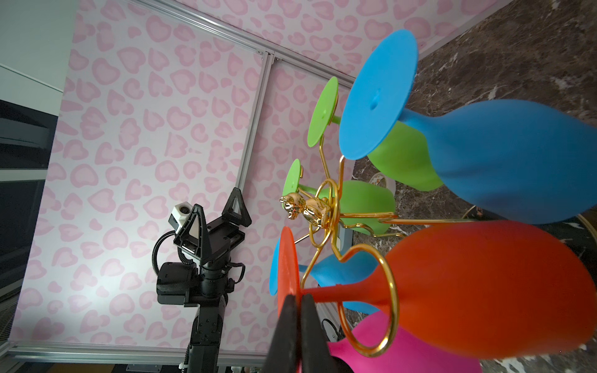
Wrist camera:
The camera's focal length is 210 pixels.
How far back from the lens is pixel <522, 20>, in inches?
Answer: 13.4 inches
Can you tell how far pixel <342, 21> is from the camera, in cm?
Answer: 55.0 centimeters
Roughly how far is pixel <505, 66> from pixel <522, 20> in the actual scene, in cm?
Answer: 6.7 centimeters
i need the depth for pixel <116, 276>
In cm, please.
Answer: 68.3 centimeters
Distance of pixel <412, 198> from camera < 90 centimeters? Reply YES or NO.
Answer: YES
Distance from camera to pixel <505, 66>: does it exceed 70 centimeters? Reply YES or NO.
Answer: NO
